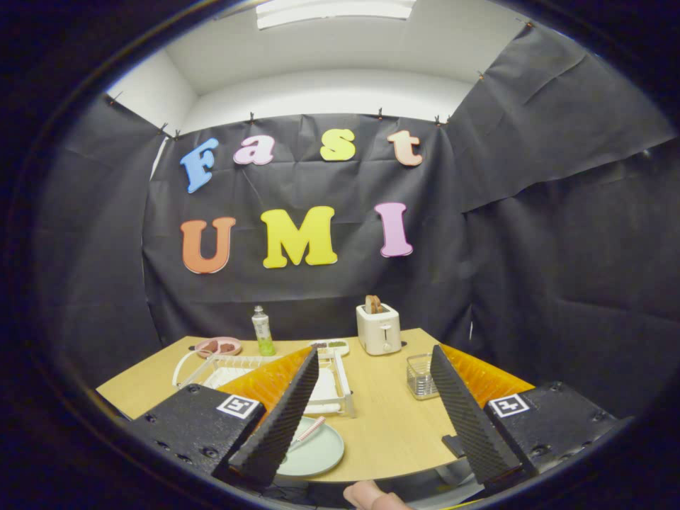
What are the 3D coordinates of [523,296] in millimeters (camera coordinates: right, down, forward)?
(699, 186, 659)

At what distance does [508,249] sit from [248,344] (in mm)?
1215

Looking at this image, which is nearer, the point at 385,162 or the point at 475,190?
the point at 475,190

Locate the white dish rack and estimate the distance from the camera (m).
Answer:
(336, 386), 0.512 m

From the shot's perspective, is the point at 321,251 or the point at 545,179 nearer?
the point at 545,179

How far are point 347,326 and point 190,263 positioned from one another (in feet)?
2.865

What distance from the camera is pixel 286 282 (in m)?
1.029

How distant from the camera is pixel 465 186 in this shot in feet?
3.439

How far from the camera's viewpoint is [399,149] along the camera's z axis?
1.127 m

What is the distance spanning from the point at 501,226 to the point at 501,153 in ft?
1.231

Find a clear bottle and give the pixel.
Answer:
[263, 331]

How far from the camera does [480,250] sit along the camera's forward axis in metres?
0.980

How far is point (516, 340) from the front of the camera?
2.180 feet

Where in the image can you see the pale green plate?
(314, 450)

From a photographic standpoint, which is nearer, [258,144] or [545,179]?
[545,179]

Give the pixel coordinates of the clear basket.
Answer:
[421,375]

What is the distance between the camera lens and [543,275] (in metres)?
0.546

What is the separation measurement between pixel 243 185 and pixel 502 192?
1.216m

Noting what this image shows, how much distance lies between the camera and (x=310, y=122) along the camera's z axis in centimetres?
110.3

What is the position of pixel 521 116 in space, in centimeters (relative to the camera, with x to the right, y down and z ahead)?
(64.4, -62.5, 48.0)

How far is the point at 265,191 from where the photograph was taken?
1.056 m

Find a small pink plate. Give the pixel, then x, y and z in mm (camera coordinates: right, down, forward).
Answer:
(217, 344), at (-551, 428, 805)

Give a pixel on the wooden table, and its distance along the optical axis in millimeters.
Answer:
(389, 425), 316 millimeters
